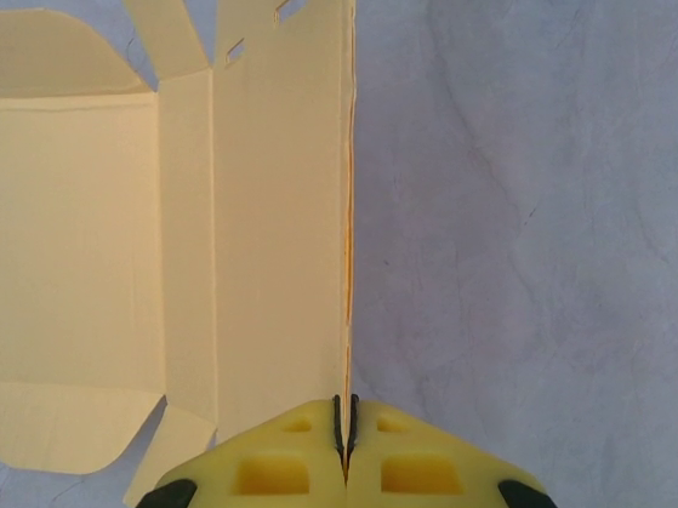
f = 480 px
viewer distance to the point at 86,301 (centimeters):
22.5
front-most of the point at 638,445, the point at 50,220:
point at 50,220
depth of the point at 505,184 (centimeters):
36.2
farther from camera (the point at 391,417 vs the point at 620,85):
point at 620,85
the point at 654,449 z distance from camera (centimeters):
37.0
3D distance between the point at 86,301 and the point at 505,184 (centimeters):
29.2
